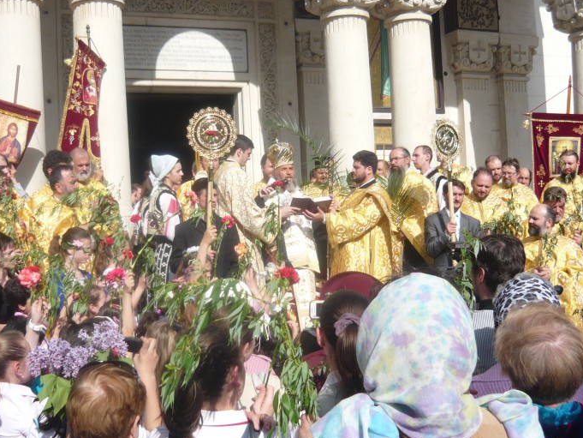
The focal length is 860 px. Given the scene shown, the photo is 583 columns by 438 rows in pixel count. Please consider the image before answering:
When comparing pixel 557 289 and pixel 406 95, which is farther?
pixel 406 95

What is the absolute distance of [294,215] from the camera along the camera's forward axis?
7.00m

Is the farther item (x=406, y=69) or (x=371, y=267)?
(x=406, y=69)

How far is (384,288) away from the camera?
217 cm

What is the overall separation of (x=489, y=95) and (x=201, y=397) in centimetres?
1240

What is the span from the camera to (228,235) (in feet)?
21.4

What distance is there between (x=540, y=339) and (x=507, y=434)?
0.49 metres

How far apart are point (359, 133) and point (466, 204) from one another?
5.07ft

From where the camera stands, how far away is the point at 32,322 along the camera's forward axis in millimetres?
4534

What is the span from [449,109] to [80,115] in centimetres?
738

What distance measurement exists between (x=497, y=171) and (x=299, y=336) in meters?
5.61

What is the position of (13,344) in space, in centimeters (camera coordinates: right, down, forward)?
(-116, 52, 354)

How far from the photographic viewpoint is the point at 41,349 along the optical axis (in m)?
3.22

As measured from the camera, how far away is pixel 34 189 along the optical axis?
8472mm

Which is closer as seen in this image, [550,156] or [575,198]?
[575,198]

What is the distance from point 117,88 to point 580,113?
23.1 ft

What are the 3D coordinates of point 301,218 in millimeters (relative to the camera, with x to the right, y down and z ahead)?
(85, -7, 7125)

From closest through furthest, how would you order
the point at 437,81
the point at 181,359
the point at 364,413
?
1. the point at 364,413
2. the point at 181,359
3. the point at 437,81

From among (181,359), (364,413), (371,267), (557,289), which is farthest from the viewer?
(371,267)

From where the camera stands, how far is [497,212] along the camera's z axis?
861cm

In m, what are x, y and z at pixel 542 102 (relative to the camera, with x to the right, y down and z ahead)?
(4.33, -2.01, 14.98)

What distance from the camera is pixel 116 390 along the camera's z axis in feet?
7.78

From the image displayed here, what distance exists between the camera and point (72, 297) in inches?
188
